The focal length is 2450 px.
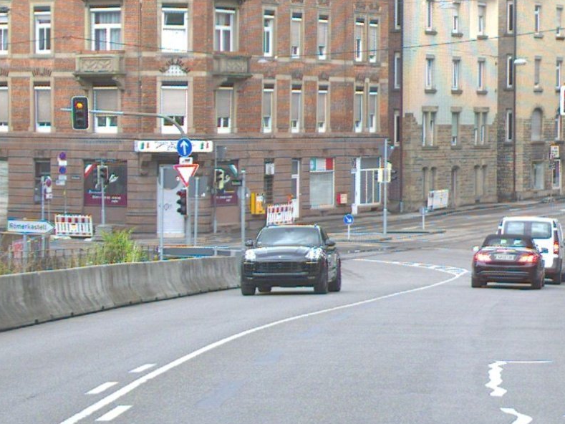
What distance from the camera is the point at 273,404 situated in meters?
19.7

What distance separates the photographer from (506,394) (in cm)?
2139

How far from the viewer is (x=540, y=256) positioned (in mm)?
61953

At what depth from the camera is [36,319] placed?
37714mm

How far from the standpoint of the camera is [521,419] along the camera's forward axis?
18485 millimetres

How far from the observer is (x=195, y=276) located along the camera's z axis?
5437 centimetres
